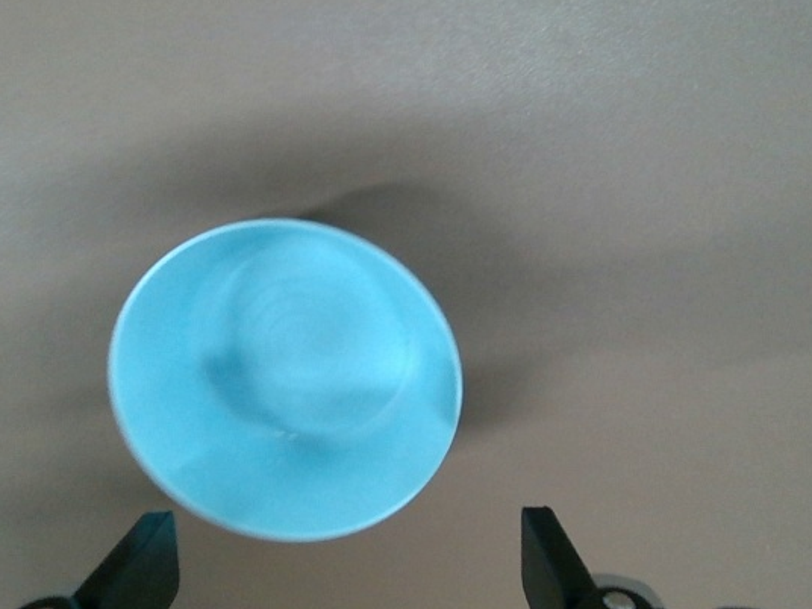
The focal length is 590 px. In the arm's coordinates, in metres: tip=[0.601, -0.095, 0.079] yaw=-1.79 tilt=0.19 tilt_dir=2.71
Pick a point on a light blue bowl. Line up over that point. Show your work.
Light blue bowl: pixel (285, 373)
Where the gripper would land: (369, 386)
Gap right in the image ~ -0.036 m
Gap up in the image ~ 0.006 m
Image right, in the arm's axes = (cos(yaw), sin(yaw)) = (cos(-1.79), sin(-1.79)) = (-0.217, -0.976)
Image up, in the arm's axes = (-sin(yaw), cos(yaw)) = (0.976, -0.217)
Move = gap right * image right + gap up * image up = -0.036 * (-0.217, -0.976) + 0.006 * (0.976, -0.217) = (0.014, 0.034) m
New position = tip + move = (0.601, -0.095) + (0.014, 0.034) = (0.615, -0.061) m
Length of the move = sqrt(0.014**2 + 0.034**2) = 0.037 m
Already lined up (within 0.02 m)? 0.037 >= 0.02, so no
